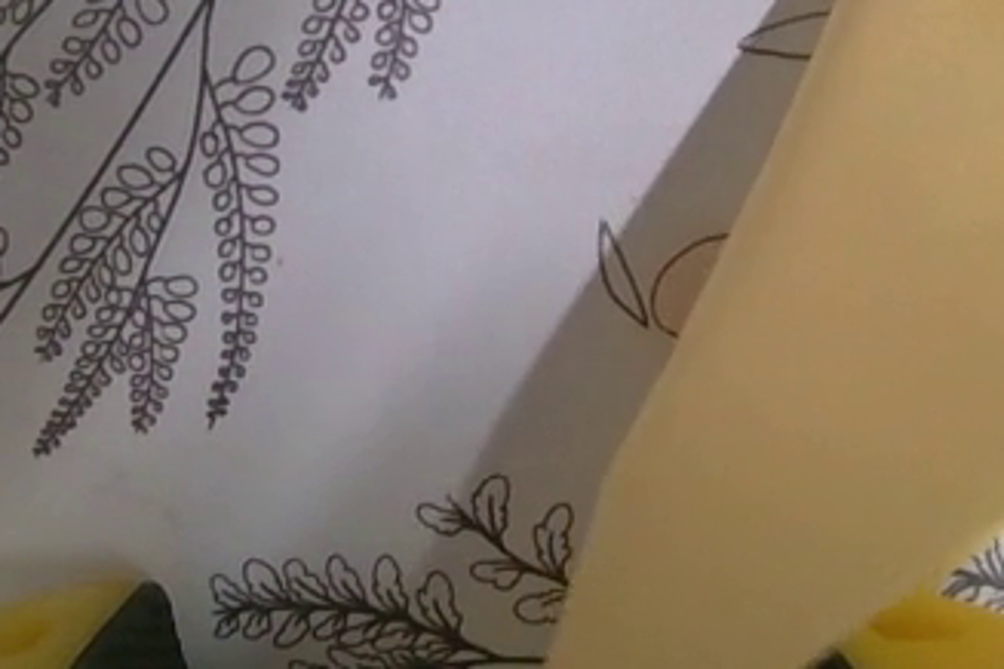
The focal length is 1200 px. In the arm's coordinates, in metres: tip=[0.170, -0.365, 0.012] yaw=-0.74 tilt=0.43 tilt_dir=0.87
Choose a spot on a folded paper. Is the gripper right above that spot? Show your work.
Folded paper: pixel (984, 216)
Going straight down, the gripper lands at: (460, 623)
Offset right in the picture ≈ 0.037 m
Offset up in the picture ≈ 0.032 m
Picture right, in the arm's axes = (cos(yaw), sin(yaw)) = (cos(-0.74), sin(-0.74)) = (0.738, -0.674)
Picture up, in the arm's axes = (-sin(yaw), cos(yaw)) = (0.674, 0.738)
Move = offset right · picture right + offset up · picture up = 0.037 · (0.738, -0.674) + 0.032 · (0.674, 0.738) = (0.049, -0.001) m
Goal = tip + move = (0.170, -0.365) + (0.049, -0.001) = (0.219, -0.366) m
Length of the move = √(0.049² + (-0.001)²) = 0.049 m
Lined up (within 0.02 m)? 0.049 ≥ 0.02, so no
